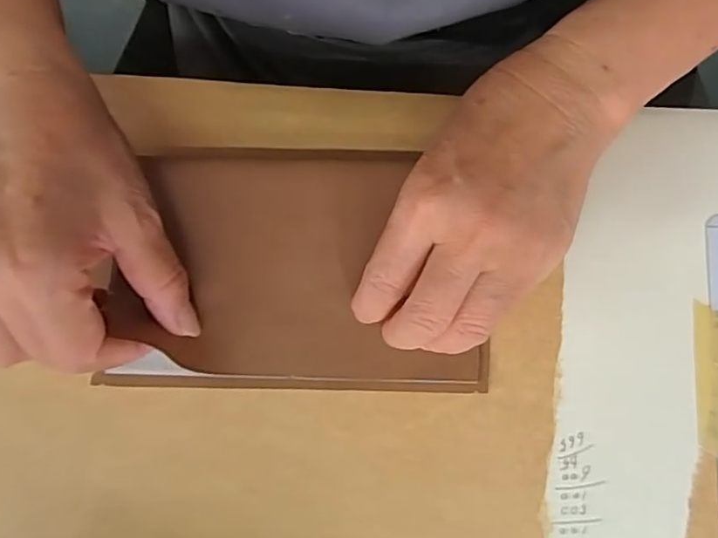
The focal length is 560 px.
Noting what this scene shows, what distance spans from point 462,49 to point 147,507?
0.30 m

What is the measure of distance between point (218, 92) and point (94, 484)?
20.1cm

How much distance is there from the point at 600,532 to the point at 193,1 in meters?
0.32

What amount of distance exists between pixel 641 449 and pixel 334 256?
0.563ft

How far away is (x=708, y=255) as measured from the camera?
0.26m

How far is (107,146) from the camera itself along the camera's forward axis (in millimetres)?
263

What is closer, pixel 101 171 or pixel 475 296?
pixel 475 296

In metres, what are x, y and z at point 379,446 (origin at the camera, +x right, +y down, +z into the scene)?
(0.012, 0.082, 0.281)

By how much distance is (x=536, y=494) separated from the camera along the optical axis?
26.6 cm

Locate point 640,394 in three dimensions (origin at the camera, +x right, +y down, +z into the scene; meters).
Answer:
(0.134, 0.059, 0.259)

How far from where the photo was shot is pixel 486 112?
0.22 metres

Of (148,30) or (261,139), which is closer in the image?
(261,139)

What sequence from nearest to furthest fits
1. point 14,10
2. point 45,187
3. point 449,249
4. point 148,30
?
point 449,249 → point 45,187 → point 14,10 → point 148,30

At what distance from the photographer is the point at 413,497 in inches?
10.87

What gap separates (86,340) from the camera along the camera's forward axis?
0.26 meters

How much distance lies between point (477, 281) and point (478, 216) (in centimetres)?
2.8

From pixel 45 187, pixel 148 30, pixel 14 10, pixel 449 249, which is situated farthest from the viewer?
pixel 148 30

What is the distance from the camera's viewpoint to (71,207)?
25.0 cm

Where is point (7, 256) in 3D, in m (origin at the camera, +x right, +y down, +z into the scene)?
(-0.132, -0.007, 0.241)

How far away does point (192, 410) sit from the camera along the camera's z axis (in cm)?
29.6

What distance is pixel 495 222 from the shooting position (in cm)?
20.9

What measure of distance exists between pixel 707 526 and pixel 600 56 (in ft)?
0.71

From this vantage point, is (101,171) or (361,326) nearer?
(101,171)
